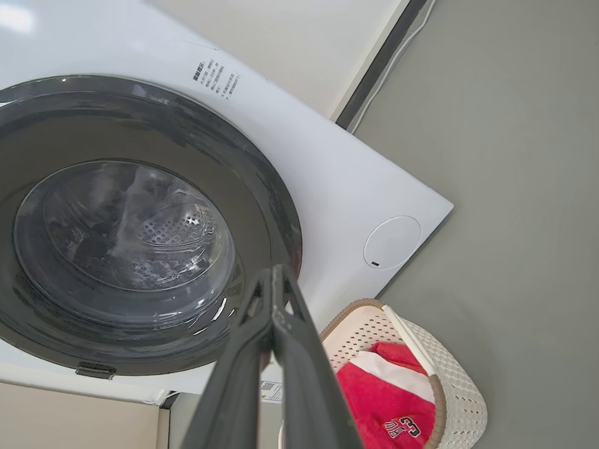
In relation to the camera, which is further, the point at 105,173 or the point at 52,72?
the point at 105,173

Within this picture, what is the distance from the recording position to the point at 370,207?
0.484 metres

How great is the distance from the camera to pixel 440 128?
2.212ft

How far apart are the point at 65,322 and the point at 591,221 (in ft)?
2.489

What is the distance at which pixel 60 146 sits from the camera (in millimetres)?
300

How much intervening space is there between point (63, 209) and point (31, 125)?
0.446 feet

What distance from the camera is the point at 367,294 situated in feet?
1.931

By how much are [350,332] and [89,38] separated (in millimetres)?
531

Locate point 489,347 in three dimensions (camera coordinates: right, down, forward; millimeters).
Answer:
(268, 174, 450)

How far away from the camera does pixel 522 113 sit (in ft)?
1.755

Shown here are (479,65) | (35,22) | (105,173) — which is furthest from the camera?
(479,65)

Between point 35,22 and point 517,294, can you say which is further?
point 517,294

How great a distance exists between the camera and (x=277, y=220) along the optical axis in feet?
1.327

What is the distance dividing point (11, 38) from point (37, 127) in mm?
94

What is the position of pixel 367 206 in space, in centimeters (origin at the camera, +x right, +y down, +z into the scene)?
(10.3, -2.7, 48.1)

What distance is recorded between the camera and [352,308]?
1.617 ft

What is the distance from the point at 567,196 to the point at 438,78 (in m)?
0.425

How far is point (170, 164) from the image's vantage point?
0.339 metres

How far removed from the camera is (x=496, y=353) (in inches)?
17.32

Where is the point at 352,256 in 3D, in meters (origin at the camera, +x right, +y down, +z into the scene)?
(0.088, 0.055, 0.528)

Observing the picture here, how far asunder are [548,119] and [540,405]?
0.411 metres

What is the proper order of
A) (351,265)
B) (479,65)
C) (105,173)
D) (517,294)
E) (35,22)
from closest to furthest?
(35,22) → (105,173) → (517,294) → (351,265) → (479,65)
